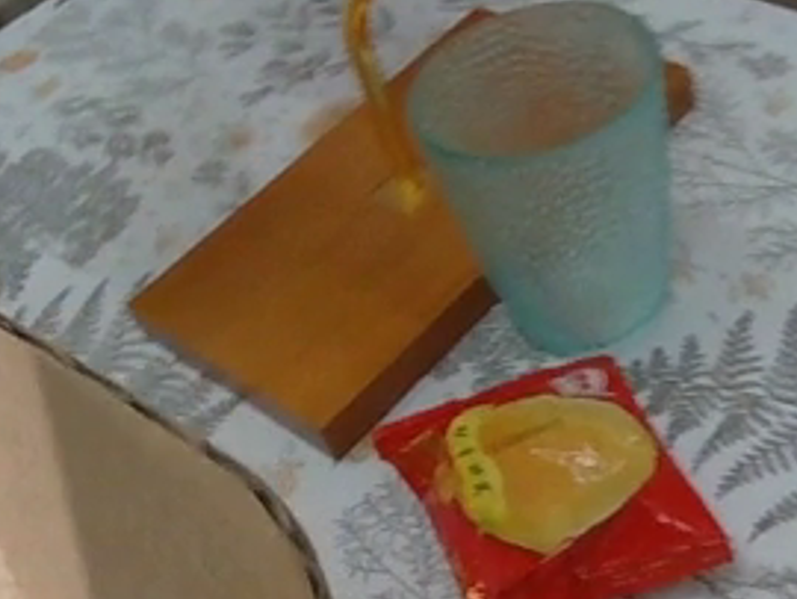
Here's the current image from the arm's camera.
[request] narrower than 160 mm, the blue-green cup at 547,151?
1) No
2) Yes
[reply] 2
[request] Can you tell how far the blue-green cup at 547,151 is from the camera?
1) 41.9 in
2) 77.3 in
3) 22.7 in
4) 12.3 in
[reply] 4
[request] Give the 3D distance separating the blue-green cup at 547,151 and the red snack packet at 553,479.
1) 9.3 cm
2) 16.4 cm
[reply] 1
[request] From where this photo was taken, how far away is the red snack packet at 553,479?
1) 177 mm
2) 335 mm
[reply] 2
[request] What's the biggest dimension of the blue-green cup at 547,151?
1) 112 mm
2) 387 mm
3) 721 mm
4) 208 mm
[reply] 1
